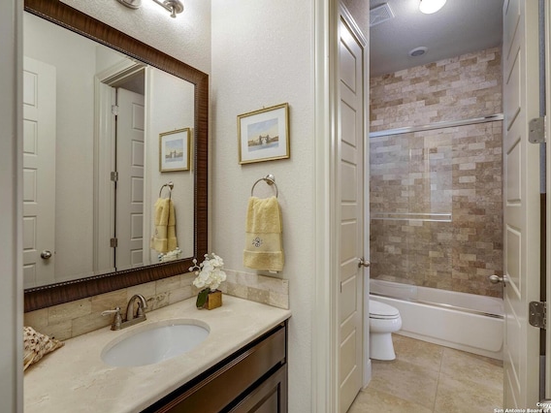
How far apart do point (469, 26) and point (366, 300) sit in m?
2.46

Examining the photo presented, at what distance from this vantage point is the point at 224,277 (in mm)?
1412

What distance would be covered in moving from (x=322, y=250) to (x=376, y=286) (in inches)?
92.0

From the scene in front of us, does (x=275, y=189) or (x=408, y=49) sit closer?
(x=275, y=189)

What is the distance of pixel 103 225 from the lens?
1171 millimetres

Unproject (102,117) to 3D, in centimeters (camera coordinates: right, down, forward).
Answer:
(-74, -38, 116)

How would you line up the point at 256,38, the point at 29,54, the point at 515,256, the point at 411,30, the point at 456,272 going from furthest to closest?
the point at 456,272
the point at 411,30
the point at 256,38
the point at 515,256
the point at 29,54

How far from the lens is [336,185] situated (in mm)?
1360

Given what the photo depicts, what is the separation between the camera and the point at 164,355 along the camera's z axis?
1.18m

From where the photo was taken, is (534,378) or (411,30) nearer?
(534,378)

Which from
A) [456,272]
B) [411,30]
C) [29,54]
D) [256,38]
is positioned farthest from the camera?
[456,272]

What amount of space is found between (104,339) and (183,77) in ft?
4.31

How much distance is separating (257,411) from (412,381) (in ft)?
4.64

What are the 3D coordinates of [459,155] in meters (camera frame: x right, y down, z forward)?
(1.92, -0.53, 2.96)

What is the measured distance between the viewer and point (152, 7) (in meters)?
1.35

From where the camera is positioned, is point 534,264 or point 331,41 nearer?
point 534,264

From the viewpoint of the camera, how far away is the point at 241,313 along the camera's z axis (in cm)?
132

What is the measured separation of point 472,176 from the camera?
289cm

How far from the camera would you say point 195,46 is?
158 centimetres

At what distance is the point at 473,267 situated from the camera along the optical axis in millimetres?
2879

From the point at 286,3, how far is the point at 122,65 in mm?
875

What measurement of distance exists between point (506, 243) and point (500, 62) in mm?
2228

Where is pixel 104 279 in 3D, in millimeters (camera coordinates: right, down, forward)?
(-734, 314, 1151)
